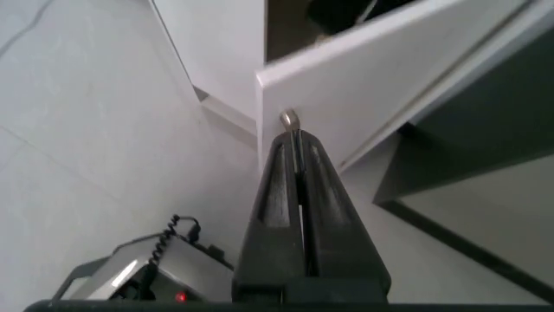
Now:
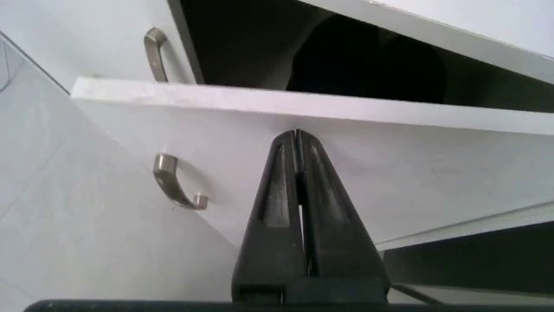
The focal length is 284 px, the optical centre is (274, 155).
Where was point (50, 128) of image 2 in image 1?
[97, 38]
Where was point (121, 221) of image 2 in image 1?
[155, 127]
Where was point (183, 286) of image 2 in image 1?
[204, 187]
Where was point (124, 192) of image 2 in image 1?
[159, 103]
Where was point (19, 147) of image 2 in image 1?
[70, 52]
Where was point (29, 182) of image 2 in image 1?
[78, 84]
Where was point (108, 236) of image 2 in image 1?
[143, 138]
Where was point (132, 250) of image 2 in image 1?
[162, 153]
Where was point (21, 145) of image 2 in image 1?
[71, 50]
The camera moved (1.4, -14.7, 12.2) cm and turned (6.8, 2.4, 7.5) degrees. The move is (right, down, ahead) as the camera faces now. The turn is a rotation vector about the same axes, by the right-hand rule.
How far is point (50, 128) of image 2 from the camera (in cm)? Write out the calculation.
In image 1: (97, 38)
Lens distortion: small
With the camera's turn undone = (97, 38) rotated by (-6.8, -2.4, -7.5) degrees = (75, 97)
Parallax in y = 97 − 128 = -31 px
Pixels from centre = 97 − 155 = -58 px
Depth = (focal length × move down − pixels from centre × move ahead) ÷ parallax = (284 × (-14.7) − (-58) × 12.2) ÷ (-31) = (-4174.8 − (-707.6)) ÷ (-31) = -3467.2 ÷ (-31) = 111.8 cm
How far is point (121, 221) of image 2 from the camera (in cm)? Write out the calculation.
In image 1: (155, 127)
Lens distortion: small
With the camera's turn undone = (155, 127) rotated by (-6.8, -2.4, -7.5) degrees = (140, 177)
Parallax in y = 177 − 221 = -44 px
Pixels from centre = 177 − 155 = 22 px
Depth = (focal length × move down − pixels from centre × move ahead) ÷ parallax = (284 × (-14.7) − 22 × 12.2) ÷ (-44) = (-4174.8 − 268.4) ÷ (-44) = -4443.2 ÷ (-44) = 101.0 cm
